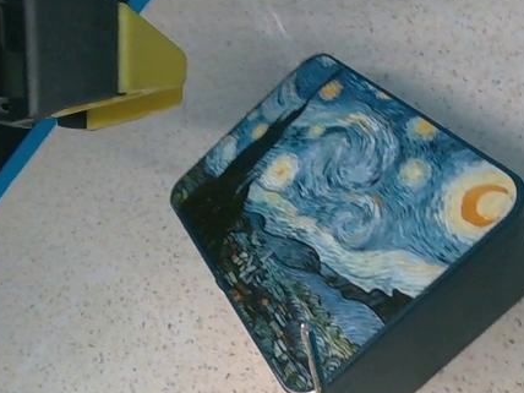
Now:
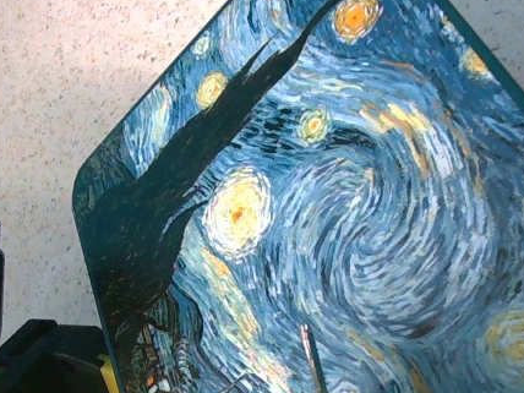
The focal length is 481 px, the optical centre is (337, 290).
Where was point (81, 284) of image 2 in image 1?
[170, 251]
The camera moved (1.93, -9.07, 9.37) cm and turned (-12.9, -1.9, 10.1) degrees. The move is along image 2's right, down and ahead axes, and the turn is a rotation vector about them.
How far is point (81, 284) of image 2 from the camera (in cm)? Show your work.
In image 1: (170, 251)
Lens distortion: small
Corrected for the turn = (170, 251) rotated by (12.9, 1.9, -10.1) degrees = (168, 170)
Shift in y = 170 - 284 = -114 px
Pixels from centre = 170 - 290 = -120 px
Depth = (focal length · move down - pixels from centre · move ahead) / shift = (481 · (-9.07) - (-120) · 9.37) / (-114) = (-4362.67 - (-1124.4)) / (-114) = -3238.27 / (-114) = 28.4 cm
